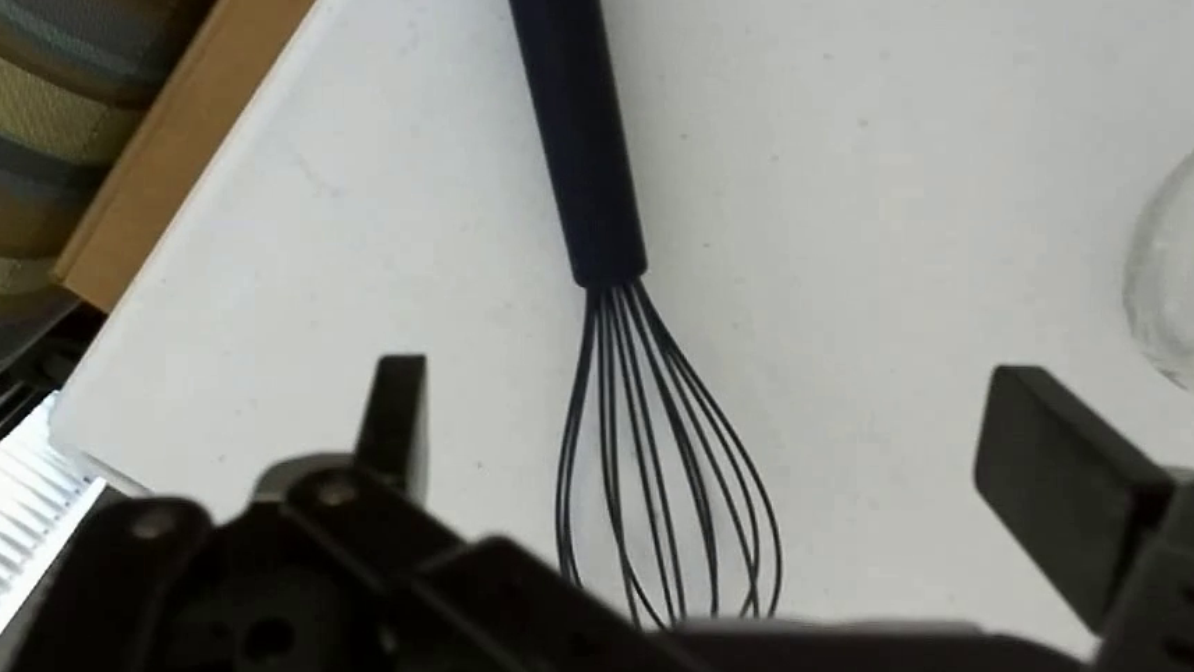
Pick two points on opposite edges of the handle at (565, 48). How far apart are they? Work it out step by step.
True size: about 2.2 cm
Opposite edges: (522, 57), (606, 40)
Apparent size = sqrt((606 - 522)^2 + (57 - 40)^2) = 86 px
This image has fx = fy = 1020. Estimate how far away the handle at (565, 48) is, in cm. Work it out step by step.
Distance from the camera = focal length * true size / apparent size = 1020 * 2.2 / 86 = 26.1 cm
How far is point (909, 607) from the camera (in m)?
0.352
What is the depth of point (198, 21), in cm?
34.0
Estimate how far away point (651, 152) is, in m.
0.293
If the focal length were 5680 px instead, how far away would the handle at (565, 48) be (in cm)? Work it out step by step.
Distance from the camera = focal length * true size / apparent size = 5680 * 2.2 / 86 = 145.3 cm
